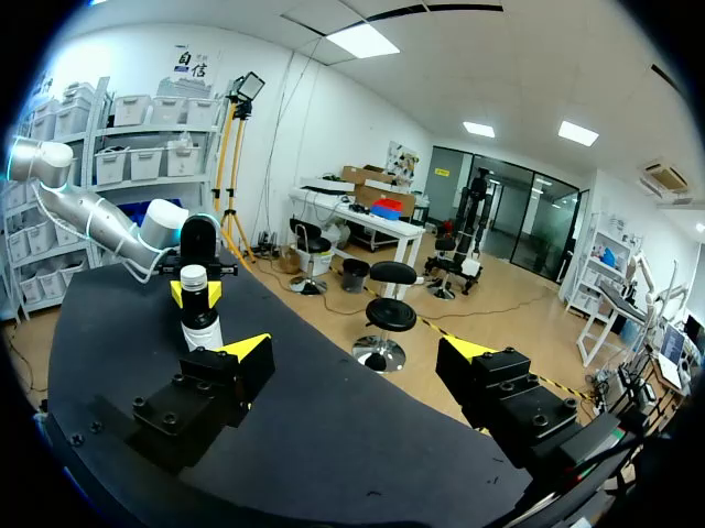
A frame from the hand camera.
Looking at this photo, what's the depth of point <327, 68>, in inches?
approx. 86.6 inches

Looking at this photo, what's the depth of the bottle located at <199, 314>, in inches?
approx. 10.4 inches

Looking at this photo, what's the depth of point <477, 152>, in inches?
approx. 170.2 inches

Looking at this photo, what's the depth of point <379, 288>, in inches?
approx. 93.4 inches

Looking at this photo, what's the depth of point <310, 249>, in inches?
approx. 74.1 inches

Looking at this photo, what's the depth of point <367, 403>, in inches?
approx. 13.6 inches

